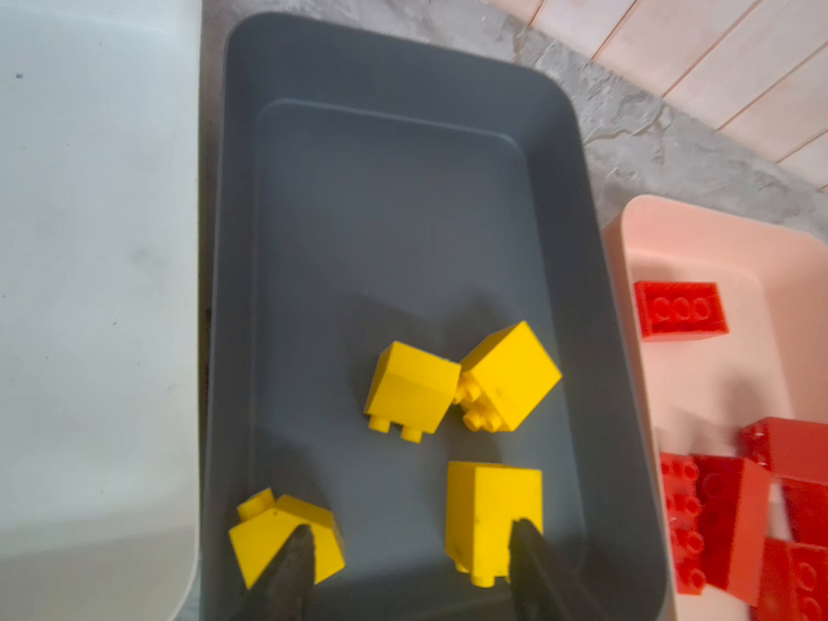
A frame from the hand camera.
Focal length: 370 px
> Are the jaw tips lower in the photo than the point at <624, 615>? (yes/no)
No
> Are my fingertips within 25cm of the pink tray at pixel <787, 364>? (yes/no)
No
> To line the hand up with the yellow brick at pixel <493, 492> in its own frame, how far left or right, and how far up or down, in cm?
3.6 right / 3.7 down
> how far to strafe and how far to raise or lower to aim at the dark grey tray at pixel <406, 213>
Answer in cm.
0.1 left / 5.0 up
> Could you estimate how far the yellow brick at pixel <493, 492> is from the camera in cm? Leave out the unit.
15.4
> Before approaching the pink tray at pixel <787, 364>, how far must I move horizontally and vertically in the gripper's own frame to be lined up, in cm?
27.8 right / 5.2 down
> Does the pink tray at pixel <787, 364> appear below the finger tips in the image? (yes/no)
No
